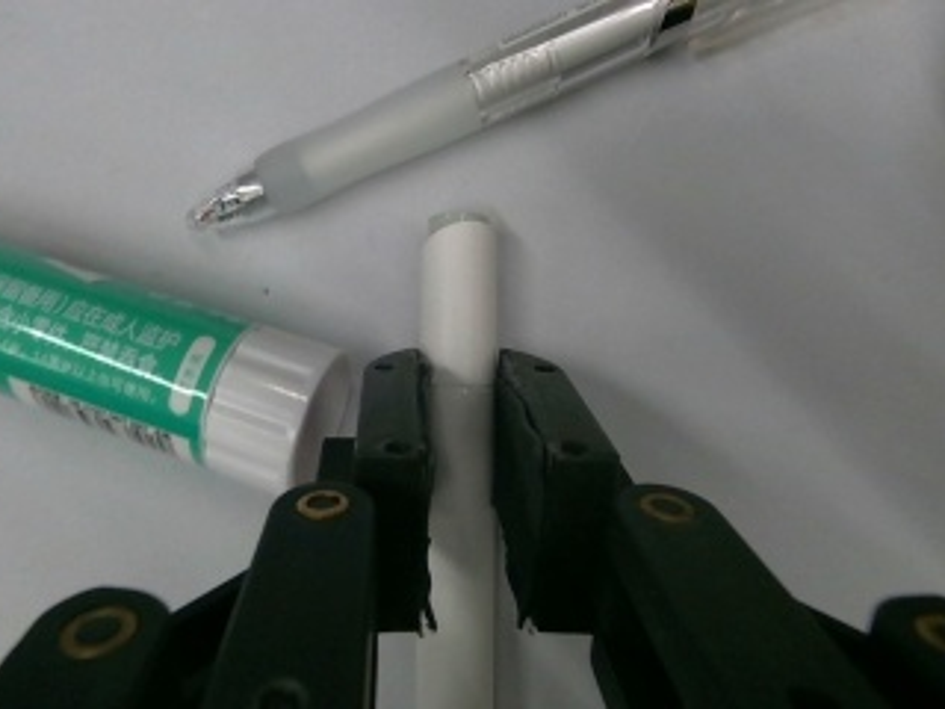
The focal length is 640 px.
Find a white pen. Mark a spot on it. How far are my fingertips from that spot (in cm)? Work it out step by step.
Where the fingertips would meet: at (442, 392), depth ≈ 11.2 cm
White pen: at (603, 36), depth ≈ 10.4 cm
Ahead = object depth - fingertip depth = 10.4 - 11.2 = -0.8 cm
Right of the fingertips ≈ 2.6 cm
Down from the fingertips ≈ -5.8 cm
Total distance = √(ahead² + right² + down²) = √((-0.8)² + 2.6² + (-5.8)²) = 6.4 cm
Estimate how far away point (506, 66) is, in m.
0.10
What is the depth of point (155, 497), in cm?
11.8
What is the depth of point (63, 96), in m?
0.13
